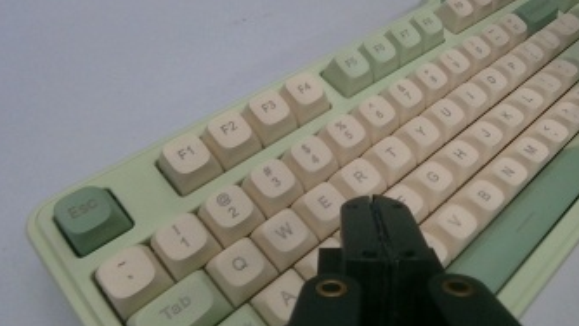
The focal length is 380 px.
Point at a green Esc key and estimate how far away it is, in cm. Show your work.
Position in the image: (91, 217)
Opposite edges: (77, 193), (107, 244)
Size in the image = sqrt((107 - 77)^2 + (244 - 193)^2) = 59 px
Real size: about 1.8 cm
Distance = focal length * real size / size in the image = 380 * 1.8 / 59 = 11.6 cm
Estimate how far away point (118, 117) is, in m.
0.19
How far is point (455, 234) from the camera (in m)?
0.14
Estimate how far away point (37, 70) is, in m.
0.20
